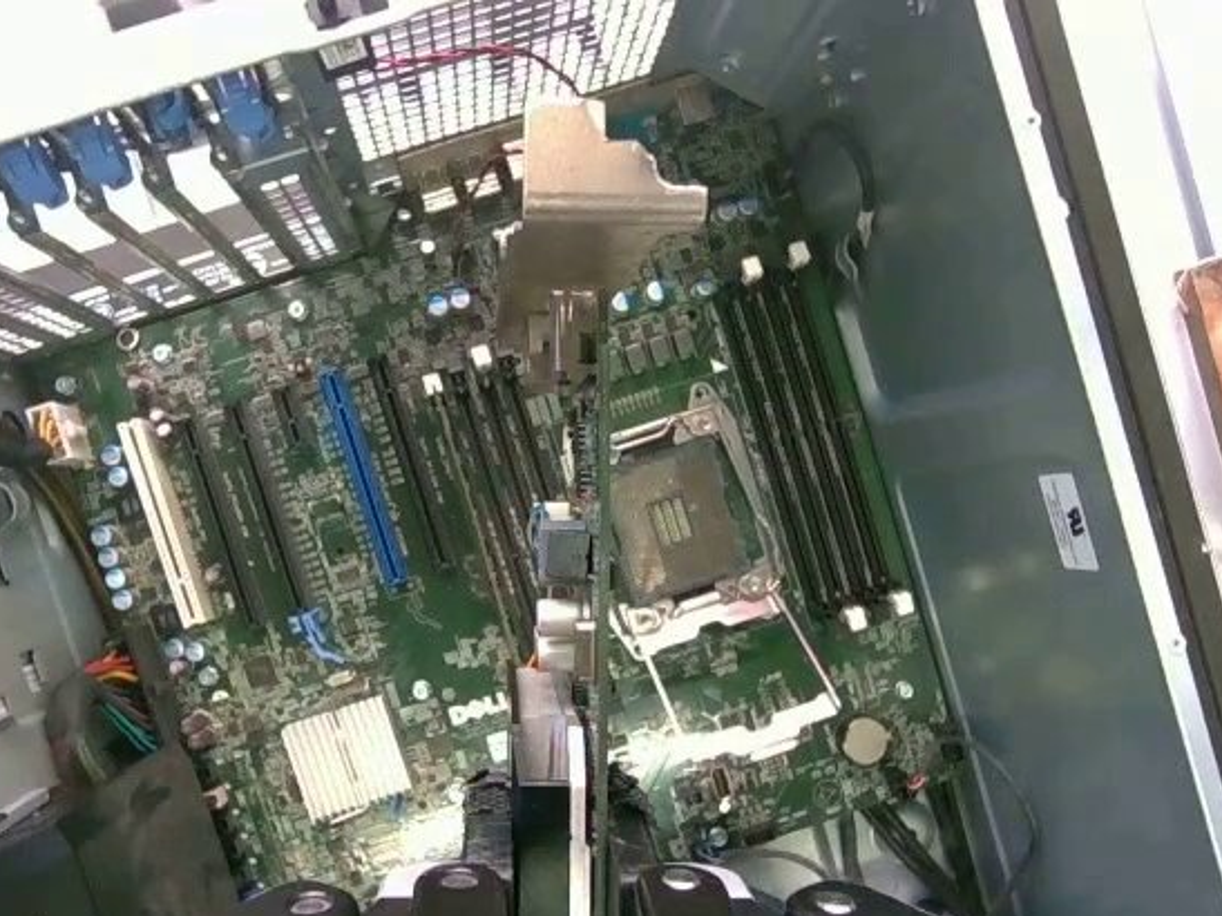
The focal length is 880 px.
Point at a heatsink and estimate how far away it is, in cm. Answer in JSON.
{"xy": [347, 758], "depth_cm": 35.9}
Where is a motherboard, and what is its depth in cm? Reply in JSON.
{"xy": [280, 649], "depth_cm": 36.4}
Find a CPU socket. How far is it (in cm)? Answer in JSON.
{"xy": [682, 514], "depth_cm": 36.6}
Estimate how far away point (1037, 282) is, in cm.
22.8
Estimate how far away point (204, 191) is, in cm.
26.2
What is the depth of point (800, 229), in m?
0.362
